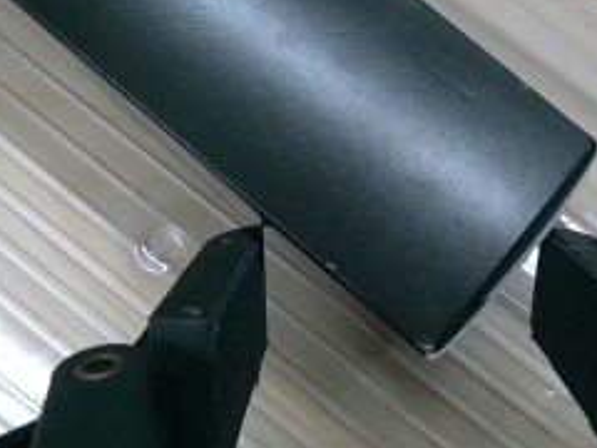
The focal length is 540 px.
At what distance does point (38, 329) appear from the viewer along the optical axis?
0.147 meters

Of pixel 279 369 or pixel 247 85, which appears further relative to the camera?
pixel 279 369

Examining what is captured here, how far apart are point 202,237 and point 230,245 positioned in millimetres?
58

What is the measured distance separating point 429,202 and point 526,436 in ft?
0.248

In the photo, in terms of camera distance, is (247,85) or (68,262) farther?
(68,262)

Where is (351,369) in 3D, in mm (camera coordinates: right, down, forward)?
(14, 38, 141)

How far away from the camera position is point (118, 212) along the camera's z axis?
152 millimetres

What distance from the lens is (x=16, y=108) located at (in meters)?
0.159

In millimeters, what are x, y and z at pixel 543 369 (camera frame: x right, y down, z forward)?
(66, 39, 139)

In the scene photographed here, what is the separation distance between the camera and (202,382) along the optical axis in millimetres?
71

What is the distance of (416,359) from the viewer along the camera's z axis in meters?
0.140

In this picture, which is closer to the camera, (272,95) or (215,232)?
(272,95)

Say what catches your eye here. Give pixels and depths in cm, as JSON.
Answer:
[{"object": "black box", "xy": [302, 93], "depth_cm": 11.0}]

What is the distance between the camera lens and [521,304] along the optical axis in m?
0.142

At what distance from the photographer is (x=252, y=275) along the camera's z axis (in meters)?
0.089

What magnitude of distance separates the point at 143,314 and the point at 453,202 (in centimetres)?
8.7

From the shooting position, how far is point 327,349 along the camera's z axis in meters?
0.142

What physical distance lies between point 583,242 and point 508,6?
102 millimetres
